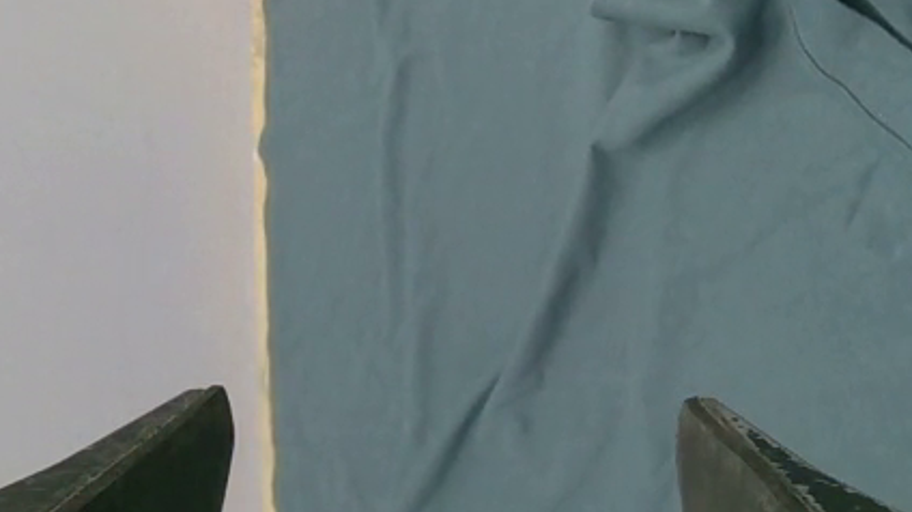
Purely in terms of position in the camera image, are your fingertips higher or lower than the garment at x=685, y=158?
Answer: Lower
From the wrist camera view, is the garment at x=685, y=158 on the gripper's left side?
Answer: No
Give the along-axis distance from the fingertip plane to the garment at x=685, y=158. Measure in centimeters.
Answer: 20.2
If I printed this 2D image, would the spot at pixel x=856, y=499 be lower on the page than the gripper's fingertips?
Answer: Yes
